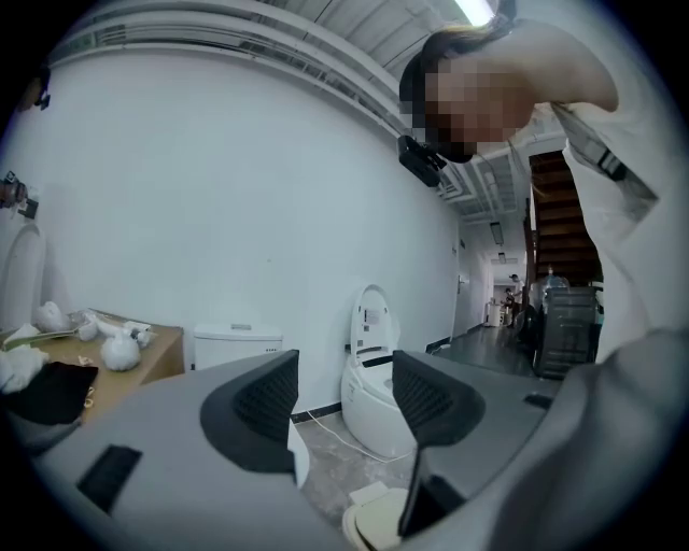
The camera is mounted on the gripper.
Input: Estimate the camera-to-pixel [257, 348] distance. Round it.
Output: approx. 57 cm
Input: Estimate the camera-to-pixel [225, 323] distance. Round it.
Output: approx. 66 cm
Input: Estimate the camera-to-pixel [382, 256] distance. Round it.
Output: approx. 128 cm
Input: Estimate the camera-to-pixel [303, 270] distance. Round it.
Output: approx. 90 cm
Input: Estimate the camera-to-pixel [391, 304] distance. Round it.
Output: approx. 133 cm
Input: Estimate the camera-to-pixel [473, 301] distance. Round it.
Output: approx. 307 cm
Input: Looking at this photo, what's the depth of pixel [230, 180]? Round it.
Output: approx. 67 cm
